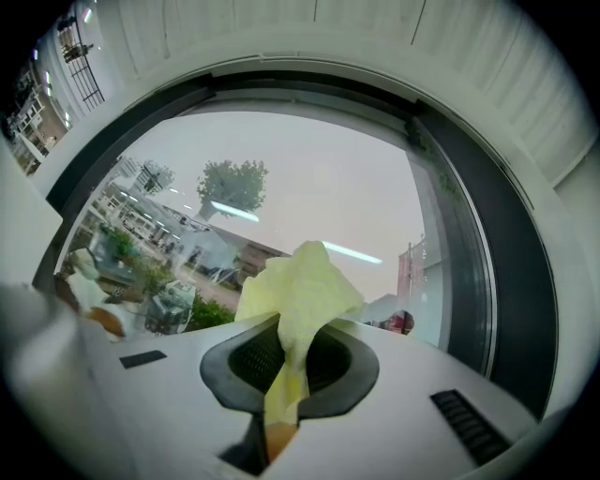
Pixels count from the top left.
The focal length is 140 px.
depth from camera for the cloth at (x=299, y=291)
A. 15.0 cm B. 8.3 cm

B

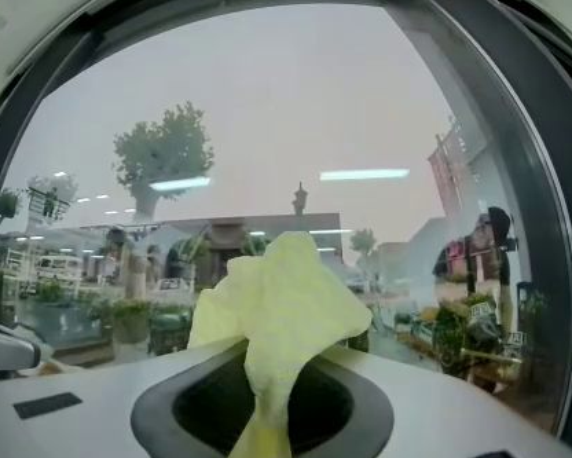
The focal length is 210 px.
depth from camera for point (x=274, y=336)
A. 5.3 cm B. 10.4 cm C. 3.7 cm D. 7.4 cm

D

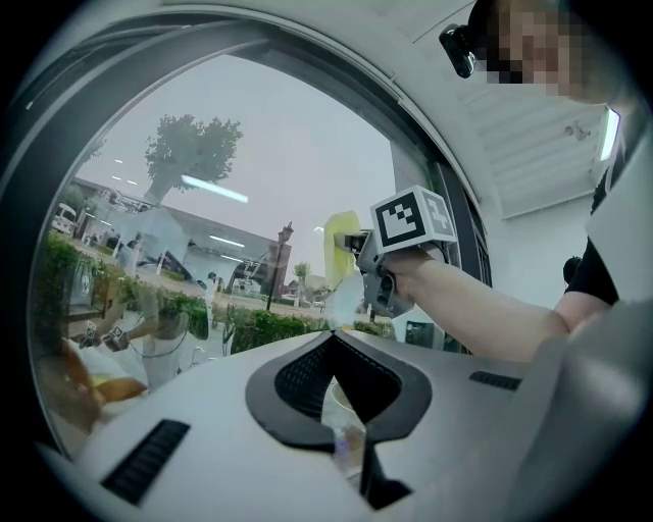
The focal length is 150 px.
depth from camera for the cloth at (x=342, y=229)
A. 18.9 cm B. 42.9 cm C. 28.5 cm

C

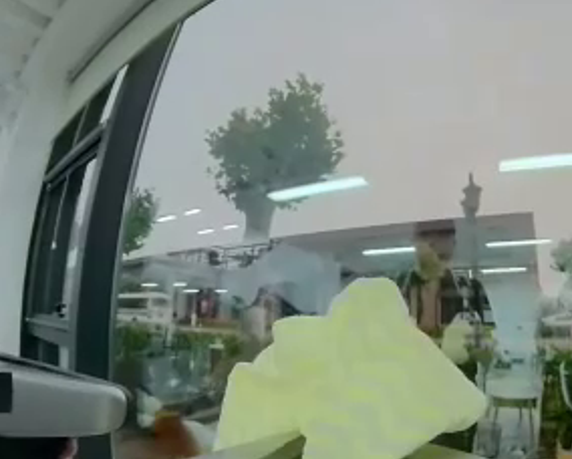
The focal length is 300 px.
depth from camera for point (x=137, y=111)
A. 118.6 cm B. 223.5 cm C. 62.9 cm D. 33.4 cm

A

